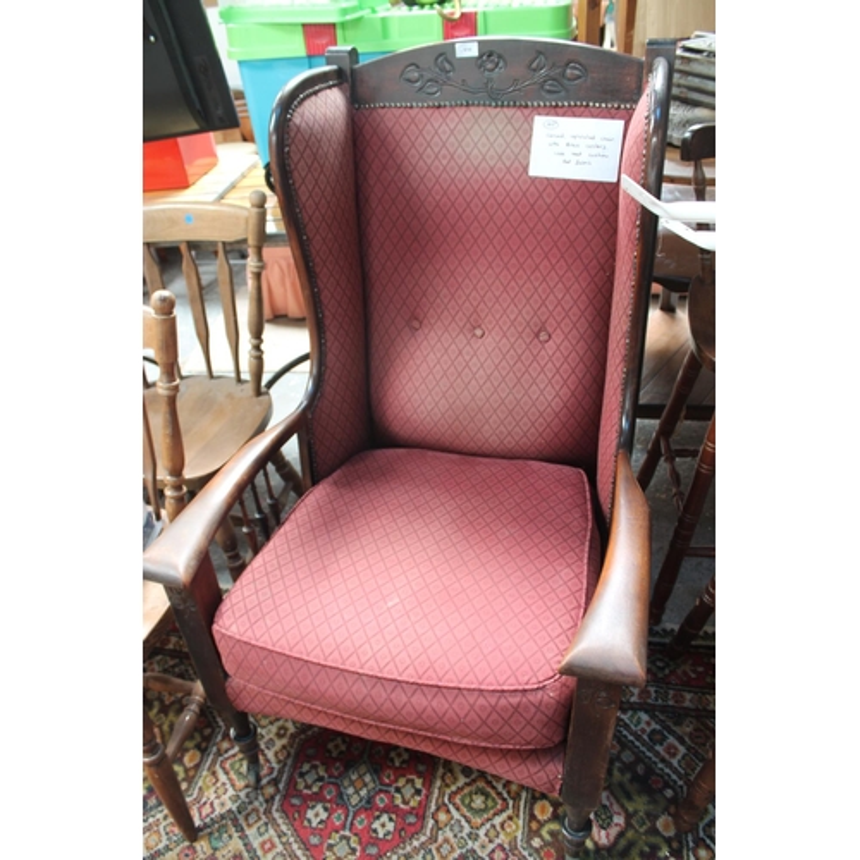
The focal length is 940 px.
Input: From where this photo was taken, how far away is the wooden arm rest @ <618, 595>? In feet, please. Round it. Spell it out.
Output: Four feet
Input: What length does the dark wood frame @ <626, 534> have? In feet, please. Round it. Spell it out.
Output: Four feet
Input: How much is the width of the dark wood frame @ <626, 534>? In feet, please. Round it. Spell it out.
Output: Two feet
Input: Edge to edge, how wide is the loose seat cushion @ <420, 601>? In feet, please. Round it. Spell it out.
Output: Two feet
